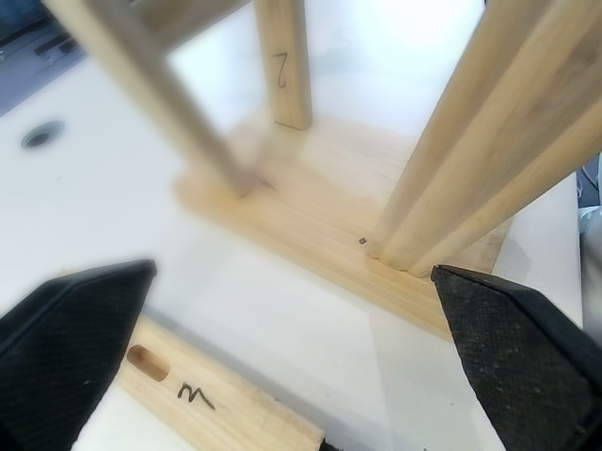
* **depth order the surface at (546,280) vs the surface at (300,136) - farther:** The surface at (300,136).
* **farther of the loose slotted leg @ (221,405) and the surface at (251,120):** The surface at (251,120).
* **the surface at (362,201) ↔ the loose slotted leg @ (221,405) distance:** 0.153 metres.
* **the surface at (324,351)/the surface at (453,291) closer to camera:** The surface at (453,291).
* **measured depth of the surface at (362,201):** 0.208 metres.
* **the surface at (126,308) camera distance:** 0.082 metres.
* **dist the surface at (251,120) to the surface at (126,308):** 0.240 metres.
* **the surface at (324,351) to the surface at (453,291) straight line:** 0.103 metres.
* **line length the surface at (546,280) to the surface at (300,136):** 0.214 metres.
